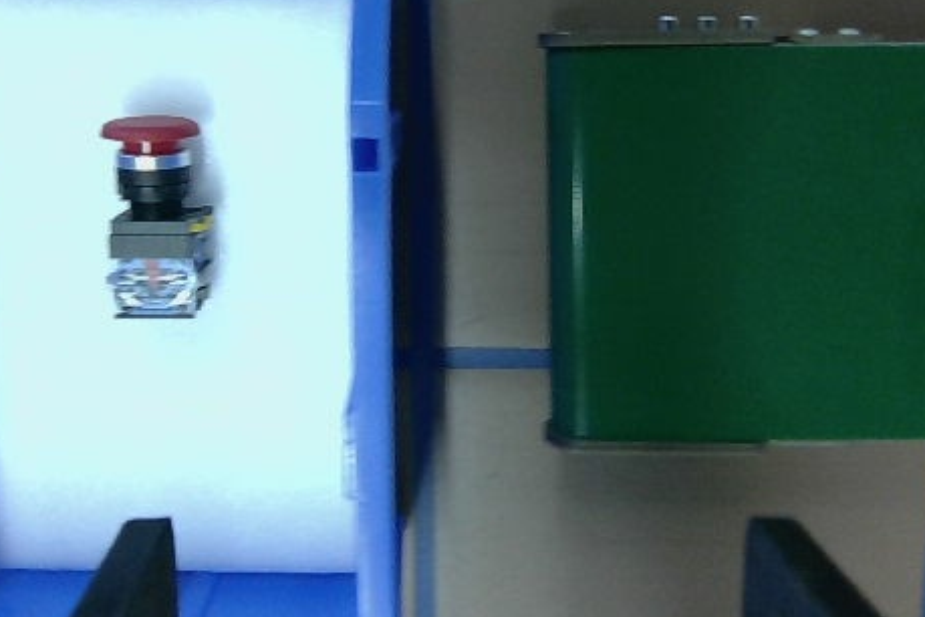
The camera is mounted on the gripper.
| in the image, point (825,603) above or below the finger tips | below |
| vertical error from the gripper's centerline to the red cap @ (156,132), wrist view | up: 61 millimetres |
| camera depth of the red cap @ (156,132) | 373 millimetres |
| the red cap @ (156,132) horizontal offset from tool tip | left: 110 millimetres |
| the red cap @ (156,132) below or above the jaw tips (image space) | above |
